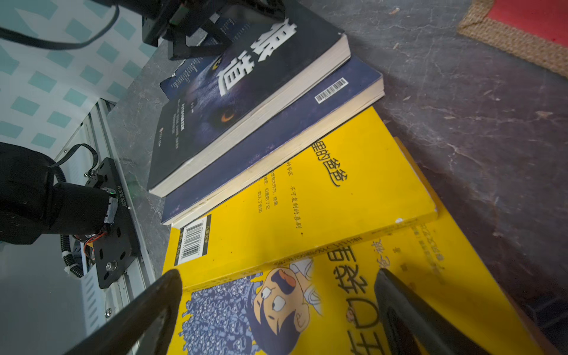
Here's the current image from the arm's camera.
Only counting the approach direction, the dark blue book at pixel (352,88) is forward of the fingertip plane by 9.0 centimeters.
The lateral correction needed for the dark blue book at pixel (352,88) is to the right.
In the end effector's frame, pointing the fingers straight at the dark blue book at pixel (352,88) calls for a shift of 5.1 centimeters to the right and 7.5 centimeters up.
